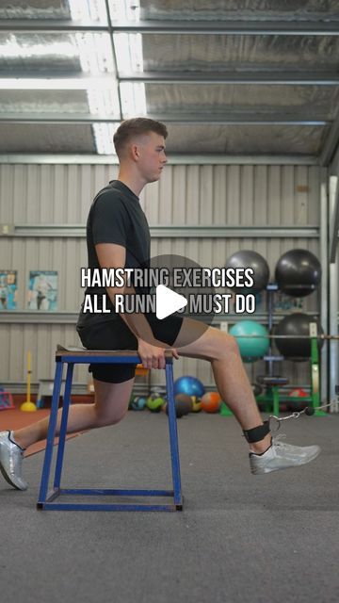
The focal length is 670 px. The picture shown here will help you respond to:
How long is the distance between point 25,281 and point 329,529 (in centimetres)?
733

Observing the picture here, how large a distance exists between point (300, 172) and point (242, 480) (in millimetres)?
6543

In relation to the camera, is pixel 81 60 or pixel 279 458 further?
pixel 81 60

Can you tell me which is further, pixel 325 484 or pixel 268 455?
pixel 325 484

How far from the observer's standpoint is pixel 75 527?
2.27m

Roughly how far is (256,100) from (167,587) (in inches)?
283

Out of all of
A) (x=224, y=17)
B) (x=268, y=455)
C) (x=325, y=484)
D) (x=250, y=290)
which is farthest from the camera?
(x=250, y=290)

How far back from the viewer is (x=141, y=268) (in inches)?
107

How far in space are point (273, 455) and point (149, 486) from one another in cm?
84

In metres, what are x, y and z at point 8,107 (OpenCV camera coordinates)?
(-1.99, -2.39, 8.23)

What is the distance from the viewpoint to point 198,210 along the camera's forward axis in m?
9.10

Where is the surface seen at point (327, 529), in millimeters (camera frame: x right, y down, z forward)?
(541, 780, 2281)

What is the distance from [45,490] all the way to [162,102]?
645 cm

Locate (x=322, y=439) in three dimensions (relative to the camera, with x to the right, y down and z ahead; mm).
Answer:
(1227, 1106, 5332)

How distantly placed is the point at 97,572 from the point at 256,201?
7715mm

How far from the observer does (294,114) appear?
26.6 ft

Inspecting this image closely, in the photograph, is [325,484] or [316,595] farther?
[325,484]

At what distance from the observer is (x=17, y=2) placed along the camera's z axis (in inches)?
246

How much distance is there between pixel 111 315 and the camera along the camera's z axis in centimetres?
259

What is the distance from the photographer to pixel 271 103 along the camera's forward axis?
26.5 ft

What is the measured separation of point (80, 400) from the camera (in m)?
8.80

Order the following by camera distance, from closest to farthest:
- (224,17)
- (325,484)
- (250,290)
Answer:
1. (325,484)
2. (224,17)
3. (250,290)

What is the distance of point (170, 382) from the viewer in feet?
8.23
